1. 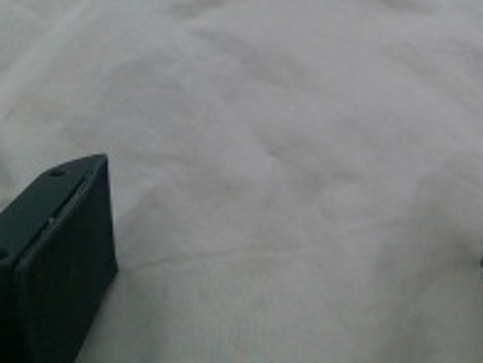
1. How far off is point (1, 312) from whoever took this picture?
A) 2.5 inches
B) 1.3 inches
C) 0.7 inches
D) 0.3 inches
A) 2.5 inches
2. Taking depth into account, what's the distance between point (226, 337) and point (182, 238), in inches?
0.8 inches
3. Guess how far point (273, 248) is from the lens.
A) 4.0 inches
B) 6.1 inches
A) 4.0 inches
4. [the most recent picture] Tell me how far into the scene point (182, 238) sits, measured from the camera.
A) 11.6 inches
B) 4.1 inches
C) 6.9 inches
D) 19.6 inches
B) 4.1 inches
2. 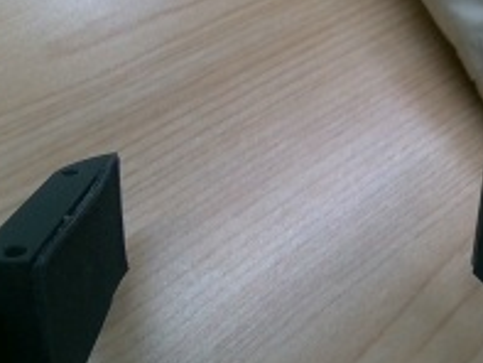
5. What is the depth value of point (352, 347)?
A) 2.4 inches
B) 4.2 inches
B) 4.2 inches
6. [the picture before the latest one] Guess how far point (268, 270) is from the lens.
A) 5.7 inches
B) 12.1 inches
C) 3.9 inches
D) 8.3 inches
C) 3.9 inches
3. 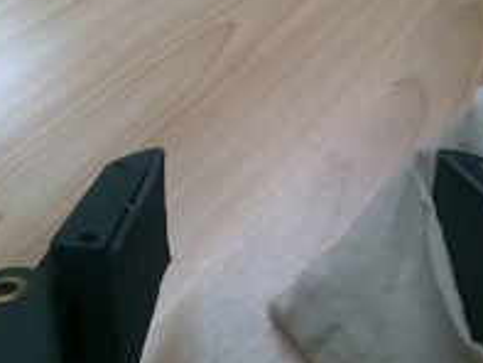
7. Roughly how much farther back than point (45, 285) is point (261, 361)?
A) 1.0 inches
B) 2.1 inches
B) 2.1 inches
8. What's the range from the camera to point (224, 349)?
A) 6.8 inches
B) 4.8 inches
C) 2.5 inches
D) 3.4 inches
B) 4.8 inches
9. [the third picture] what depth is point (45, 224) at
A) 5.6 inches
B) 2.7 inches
A) 5.6 inches
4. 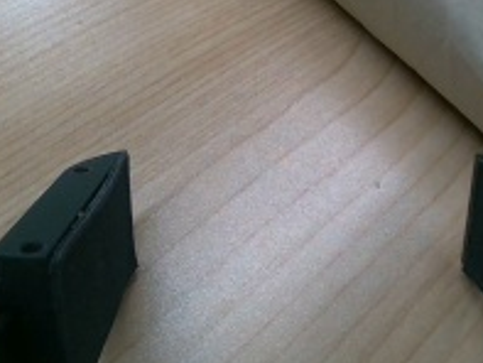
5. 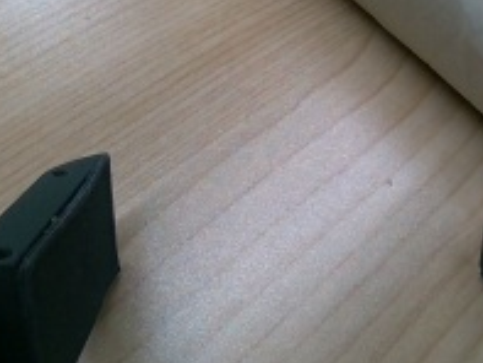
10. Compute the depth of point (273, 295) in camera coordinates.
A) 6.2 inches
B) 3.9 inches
B) 3.9 inches
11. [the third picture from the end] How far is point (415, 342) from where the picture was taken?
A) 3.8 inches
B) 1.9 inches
A) 3.8 inches
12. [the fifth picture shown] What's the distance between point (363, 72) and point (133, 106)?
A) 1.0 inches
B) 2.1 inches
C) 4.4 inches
B) 2.1 inches
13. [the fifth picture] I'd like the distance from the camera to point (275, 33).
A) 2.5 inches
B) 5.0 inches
B) 5.0 inches
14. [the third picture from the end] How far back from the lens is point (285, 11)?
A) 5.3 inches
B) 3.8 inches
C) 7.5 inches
C) 7.5 inches
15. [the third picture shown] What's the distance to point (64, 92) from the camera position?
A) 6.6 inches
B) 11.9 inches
A) 6.6 inches
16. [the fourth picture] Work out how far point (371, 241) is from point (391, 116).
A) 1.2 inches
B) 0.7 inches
A) 1.2 inches
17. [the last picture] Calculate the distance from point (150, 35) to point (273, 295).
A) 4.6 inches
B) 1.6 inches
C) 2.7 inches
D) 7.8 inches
C) 2.7 inches
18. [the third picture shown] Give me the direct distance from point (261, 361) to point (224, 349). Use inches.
0.3 inches
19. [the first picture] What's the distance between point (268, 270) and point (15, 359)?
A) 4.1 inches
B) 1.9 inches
B) 1.9 inches
